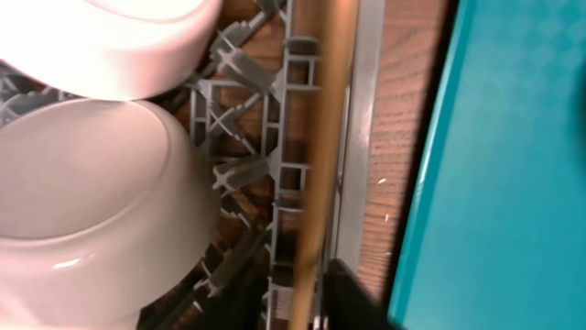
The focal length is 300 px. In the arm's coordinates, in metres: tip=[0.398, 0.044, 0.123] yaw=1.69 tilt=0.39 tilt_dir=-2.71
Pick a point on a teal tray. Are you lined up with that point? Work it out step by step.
Teal tray: at (491, 267)
Spot straight below the gripper: (313, 196)
Offset right in the image ≈ 0.127 m
Offset up in the image ≈ -0.046 m
Image right, in the arm's axes = (cos(yaw), sin(yaw)) = (cos(1.69), sin(1.69)) = (-0.119, 0.993)
Image up, in the arm's axes = (-sin(yaw), cos(yaw)) = (-0.993, -0.119)
Move = offset right · image right + offset up · image up = 0.127 · (-0.119, 0.993) + (-0.046) · (-0.993, -0.119) = (0.031, 0.132) m
Target = tip + move = (0.398, 0.044) + (0.031, 0.132) = (0.429, 0.176) m
Length of the move = √(0.031² + 0.132²) = 0.136 m
Lined up (within 0.02 m)? 0.136 ≥ 0.02, so no
